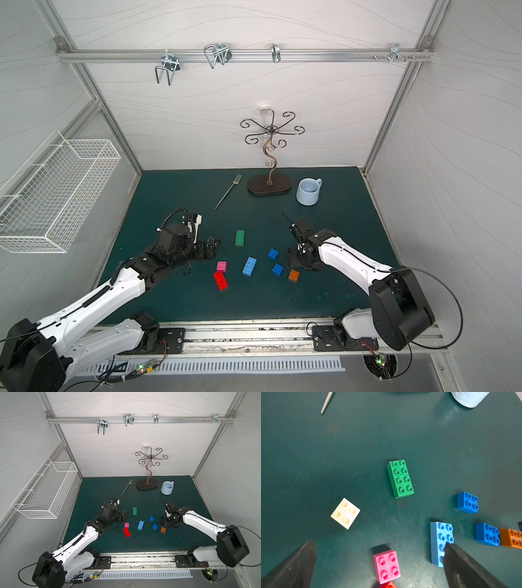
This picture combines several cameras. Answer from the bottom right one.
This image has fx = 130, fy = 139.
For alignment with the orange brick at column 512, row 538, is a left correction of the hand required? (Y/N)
N.
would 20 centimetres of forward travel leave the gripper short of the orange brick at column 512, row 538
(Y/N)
N.
